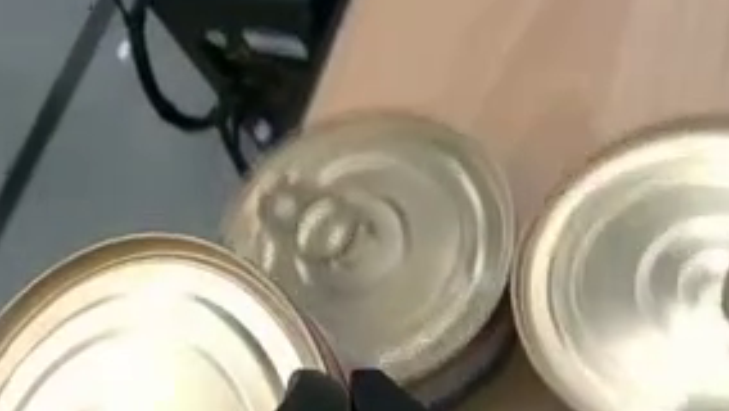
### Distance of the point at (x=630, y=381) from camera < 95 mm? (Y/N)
N

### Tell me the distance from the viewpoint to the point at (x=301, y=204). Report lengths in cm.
approx. 24.1 cm

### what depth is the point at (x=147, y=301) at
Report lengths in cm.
approx. 12.6 cm

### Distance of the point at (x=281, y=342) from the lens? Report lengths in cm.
approx. 11.4 cm

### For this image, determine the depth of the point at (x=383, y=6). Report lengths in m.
approx. 0.326 m

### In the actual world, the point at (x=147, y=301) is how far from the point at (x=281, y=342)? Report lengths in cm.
approx. 2.6 cm

